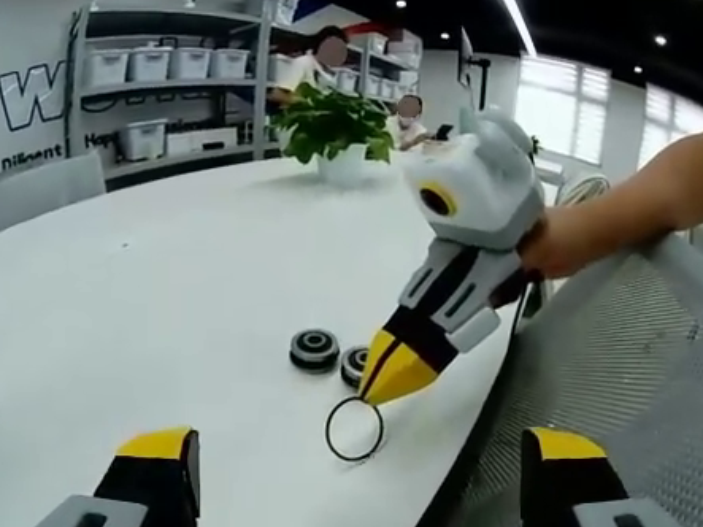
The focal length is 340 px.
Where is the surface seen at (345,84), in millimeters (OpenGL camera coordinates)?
(-92, 1933, -3275)

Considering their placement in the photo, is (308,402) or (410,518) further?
(308,402)

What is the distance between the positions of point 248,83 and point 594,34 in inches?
180.35

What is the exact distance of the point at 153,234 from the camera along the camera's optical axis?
0.562 meters

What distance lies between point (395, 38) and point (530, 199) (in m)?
5.001

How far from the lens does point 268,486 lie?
17.4 cm

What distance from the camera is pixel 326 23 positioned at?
3.372 metres

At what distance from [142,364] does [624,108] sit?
6.498 meters

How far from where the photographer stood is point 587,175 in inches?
38.46

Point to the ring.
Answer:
[353,429]

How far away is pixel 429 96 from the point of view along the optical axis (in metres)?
5.460

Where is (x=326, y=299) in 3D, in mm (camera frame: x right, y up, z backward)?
(-30, -41, -391)

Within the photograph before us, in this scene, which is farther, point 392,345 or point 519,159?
point 392,345

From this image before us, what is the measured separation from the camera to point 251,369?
10.82 inches

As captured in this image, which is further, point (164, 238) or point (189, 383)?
point (164, 238)

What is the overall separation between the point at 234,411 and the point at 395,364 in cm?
13.2

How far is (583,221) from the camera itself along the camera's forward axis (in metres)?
0.211

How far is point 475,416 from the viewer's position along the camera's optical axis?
9.32 inches
